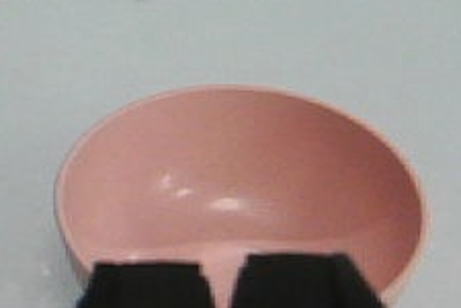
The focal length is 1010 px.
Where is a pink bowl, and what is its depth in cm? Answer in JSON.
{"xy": [220, 175], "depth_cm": 41.4}
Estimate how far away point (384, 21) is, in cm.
58.8
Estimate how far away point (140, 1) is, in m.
0.597
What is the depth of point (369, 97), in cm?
52.2
